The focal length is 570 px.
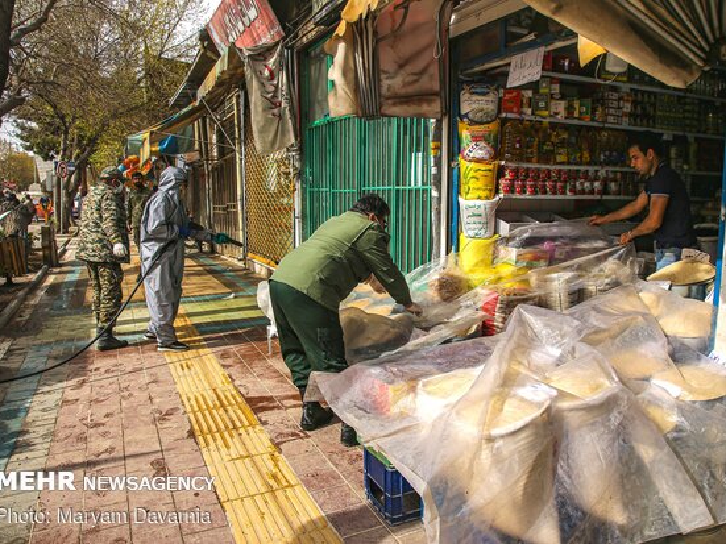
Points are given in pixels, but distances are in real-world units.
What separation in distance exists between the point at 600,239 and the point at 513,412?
3.02 metres

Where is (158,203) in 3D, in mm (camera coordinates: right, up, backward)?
(-2078, 698, -5815)

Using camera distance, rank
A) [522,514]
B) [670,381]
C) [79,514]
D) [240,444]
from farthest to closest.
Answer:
[240,444]
[79,514]
[670,381]
[522,514]

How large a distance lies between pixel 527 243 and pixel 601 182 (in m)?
1.16

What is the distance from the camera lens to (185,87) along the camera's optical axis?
50.5 feet

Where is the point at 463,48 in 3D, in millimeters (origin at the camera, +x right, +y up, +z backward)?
(897, 2003, -5038)

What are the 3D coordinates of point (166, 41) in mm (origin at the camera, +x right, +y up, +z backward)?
(-6636, 7802, -19311)

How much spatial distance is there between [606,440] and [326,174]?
667 cm

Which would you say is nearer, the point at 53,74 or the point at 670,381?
the point at 670,381

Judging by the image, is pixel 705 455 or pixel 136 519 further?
pixel 136 519

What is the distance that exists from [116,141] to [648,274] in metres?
24.8

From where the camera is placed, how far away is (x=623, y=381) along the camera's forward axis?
8.19 ft

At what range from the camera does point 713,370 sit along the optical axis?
9.02ft

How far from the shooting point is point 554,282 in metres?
4.13

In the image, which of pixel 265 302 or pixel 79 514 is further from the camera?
pixel 265 302

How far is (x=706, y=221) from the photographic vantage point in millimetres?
5650

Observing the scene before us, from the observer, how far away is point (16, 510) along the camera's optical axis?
3130 mm

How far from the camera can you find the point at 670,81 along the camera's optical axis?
2.48m

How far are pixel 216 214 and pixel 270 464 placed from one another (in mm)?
14210

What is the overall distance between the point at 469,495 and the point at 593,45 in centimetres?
222

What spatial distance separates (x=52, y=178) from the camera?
25.3 m

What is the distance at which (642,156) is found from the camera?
4.68m

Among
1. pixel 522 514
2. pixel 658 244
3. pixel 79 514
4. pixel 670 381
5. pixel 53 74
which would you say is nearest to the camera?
pixel 522 514
